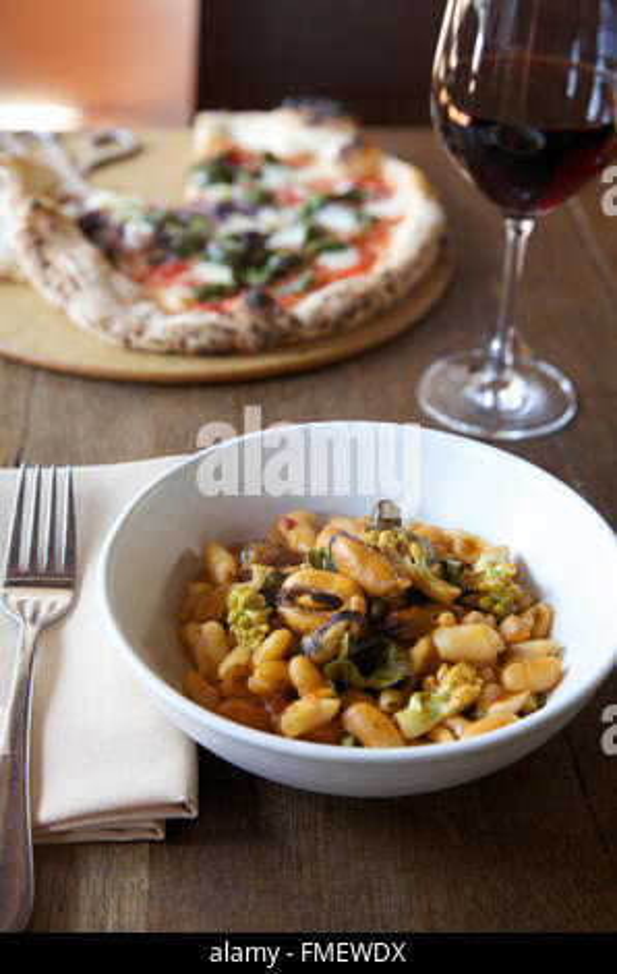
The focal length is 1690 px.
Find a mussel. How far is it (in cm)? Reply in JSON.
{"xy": [315, 597], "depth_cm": 67.7}
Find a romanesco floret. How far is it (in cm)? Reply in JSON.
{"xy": [439, 699], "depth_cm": 65.0}
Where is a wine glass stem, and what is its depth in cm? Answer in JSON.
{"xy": [510, 293], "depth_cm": 96.6}
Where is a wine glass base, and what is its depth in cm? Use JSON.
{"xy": [495, 396], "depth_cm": 97.0}
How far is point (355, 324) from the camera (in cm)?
104.0
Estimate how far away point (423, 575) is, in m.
0.690
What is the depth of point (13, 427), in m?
0.932
